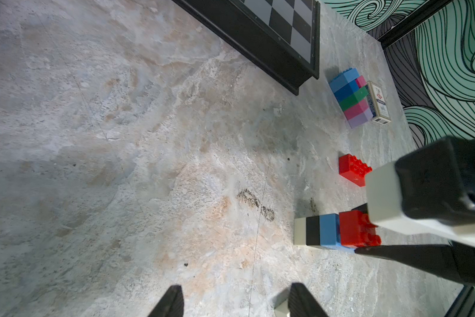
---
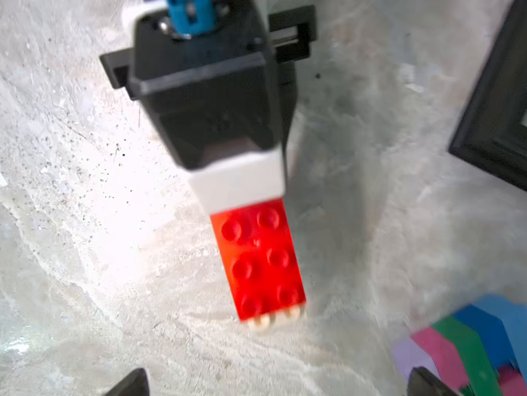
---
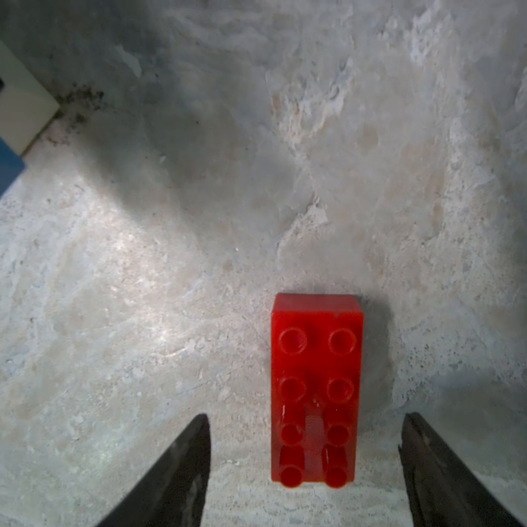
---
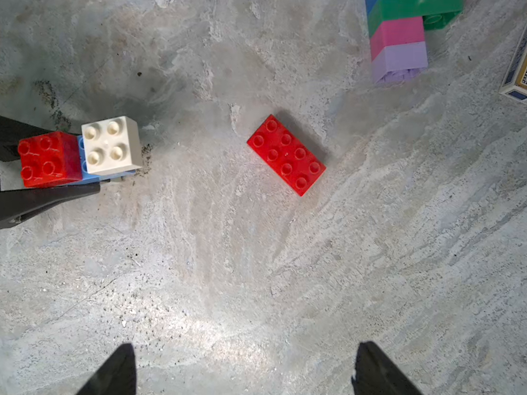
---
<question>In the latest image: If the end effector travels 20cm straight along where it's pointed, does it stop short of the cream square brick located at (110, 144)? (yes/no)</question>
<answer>No.</answer>
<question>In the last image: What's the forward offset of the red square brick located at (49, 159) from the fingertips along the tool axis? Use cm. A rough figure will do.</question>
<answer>It's 14cm.</answer>
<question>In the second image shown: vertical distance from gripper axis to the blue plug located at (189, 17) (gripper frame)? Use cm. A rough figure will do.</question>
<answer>Moving 10cm up aligns it.</answer>
